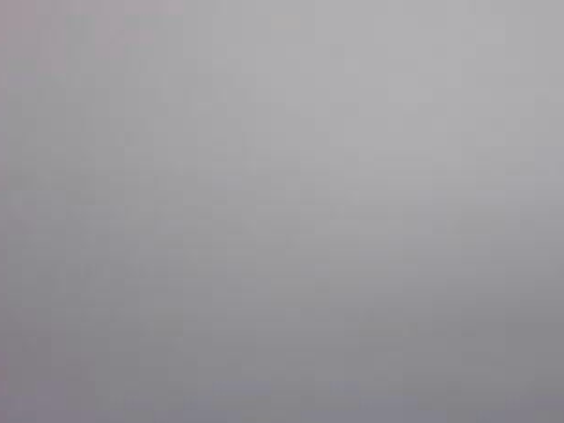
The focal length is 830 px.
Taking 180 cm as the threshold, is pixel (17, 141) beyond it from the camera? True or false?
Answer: false
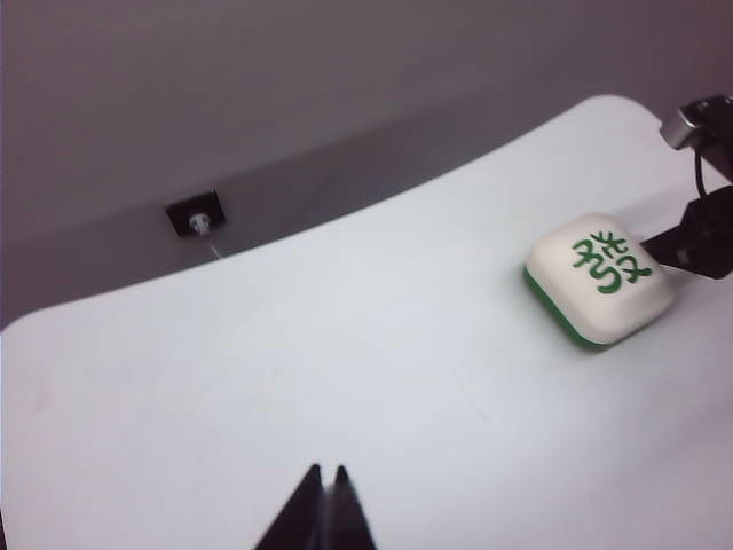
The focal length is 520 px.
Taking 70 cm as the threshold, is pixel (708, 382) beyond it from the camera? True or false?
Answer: false
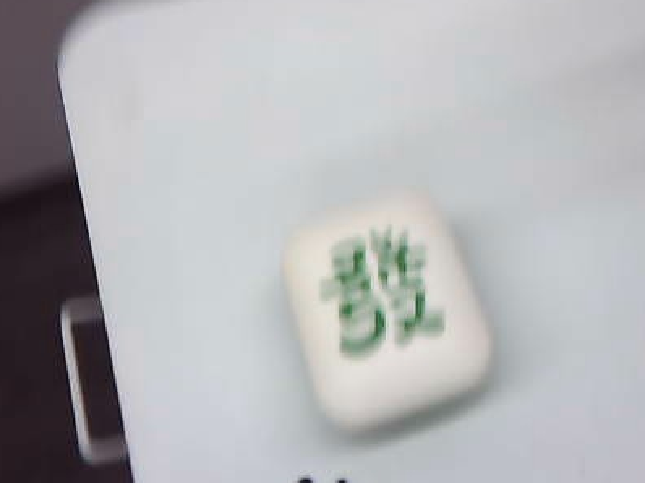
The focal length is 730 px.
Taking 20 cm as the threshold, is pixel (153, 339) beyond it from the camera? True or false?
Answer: true
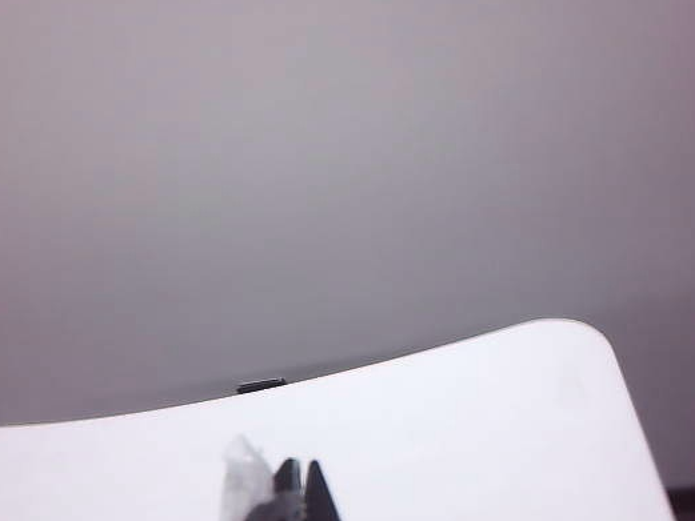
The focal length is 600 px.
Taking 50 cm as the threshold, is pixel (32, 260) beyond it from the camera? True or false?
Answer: true
